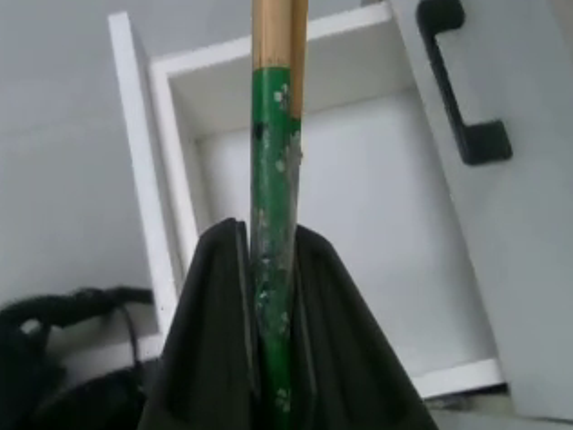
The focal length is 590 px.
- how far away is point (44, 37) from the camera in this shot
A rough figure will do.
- I'd estimate 114 cm.
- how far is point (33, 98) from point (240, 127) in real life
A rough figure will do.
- Best guess: 67 cm.
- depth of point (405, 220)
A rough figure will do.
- Around 62 cm.
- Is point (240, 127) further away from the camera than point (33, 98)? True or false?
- False
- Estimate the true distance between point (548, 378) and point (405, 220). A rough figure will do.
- They're about 30 cm apart.
